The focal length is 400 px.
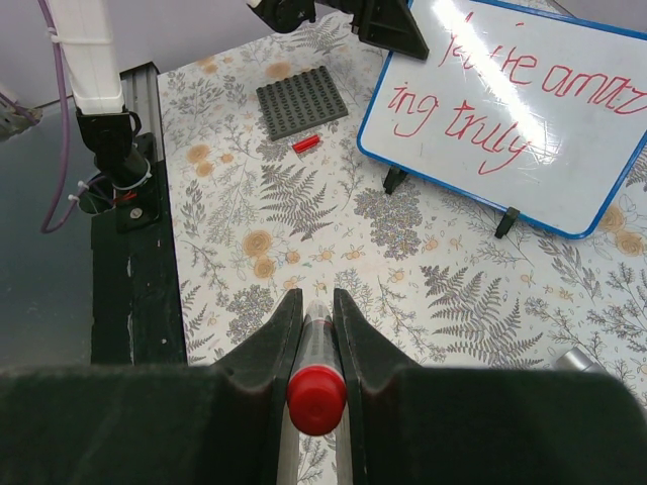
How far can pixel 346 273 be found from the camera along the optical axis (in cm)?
48.7

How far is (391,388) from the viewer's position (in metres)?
0.04

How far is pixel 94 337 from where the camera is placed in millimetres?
505

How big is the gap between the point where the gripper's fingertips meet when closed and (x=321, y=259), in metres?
0.35

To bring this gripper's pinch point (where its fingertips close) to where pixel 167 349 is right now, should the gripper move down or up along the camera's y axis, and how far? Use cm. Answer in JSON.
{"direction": "down", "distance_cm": 10.5}

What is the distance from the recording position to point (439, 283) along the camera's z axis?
459mm

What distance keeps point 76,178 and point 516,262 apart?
2.263 feet

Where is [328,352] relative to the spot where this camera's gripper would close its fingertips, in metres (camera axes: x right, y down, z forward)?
(0.002, 0.004, -0.060)

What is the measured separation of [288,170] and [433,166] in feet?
0.69

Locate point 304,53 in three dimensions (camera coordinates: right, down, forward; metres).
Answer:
(-0.035, -0.357, 0.727)

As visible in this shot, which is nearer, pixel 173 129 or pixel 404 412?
pixel 404 412

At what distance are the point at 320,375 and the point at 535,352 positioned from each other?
40.6cm

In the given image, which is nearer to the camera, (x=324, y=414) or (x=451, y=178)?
(x=324, y=414)

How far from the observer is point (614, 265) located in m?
0.43

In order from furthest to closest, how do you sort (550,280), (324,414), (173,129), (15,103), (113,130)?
(15,103)
(173,129)
(113,130)
(550,280)
(324,414)

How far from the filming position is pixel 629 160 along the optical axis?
402 mm

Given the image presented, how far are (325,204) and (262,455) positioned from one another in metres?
0.49

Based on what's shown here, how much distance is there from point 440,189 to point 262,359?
1.574 ft

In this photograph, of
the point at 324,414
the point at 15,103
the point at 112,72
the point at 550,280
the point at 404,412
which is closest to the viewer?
the point at 404,412

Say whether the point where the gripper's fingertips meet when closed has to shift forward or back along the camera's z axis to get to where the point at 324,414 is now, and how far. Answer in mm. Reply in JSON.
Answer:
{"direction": "back", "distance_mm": 80}

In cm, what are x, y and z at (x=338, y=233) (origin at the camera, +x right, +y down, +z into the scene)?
(1.9, -1.7, 51.8)

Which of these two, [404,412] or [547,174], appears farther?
[547,174]

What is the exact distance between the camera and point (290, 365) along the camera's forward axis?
3.27 inches

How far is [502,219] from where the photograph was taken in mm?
456

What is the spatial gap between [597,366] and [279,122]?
0.52 metres

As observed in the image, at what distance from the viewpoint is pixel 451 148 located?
486 mm

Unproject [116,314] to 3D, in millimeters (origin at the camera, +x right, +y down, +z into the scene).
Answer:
(-271, 89, 517)
